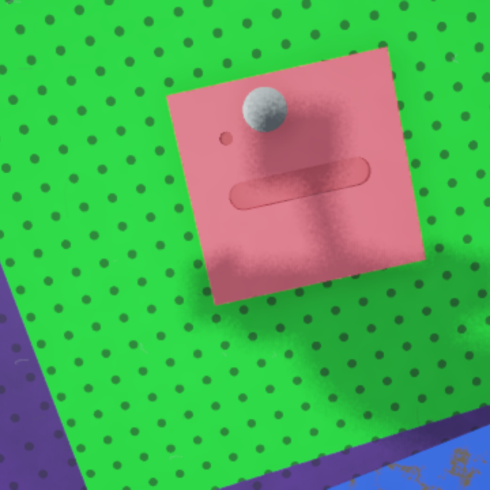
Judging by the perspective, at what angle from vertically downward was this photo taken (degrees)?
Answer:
approximately 9 deg
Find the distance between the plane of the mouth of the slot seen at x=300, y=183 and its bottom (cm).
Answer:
approximately 1 centimeter
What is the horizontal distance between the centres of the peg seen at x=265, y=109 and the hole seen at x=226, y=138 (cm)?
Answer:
approximately 3 centimeters
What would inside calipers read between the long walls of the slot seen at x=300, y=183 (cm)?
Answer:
approximately 2 centimeters
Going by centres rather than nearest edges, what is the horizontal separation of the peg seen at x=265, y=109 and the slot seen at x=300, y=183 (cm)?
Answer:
approximately 5 centimeters
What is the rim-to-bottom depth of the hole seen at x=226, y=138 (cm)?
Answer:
approximately 1 centimeter
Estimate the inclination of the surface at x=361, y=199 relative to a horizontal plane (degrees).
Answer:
approximately 0 deg
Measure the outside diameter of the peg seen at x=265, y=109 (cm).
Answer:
approximately 3 centimeters
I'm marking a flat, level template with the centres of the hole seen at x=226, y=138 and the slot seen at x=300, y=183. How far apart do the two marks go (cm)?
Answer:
approximately 5 centimeters
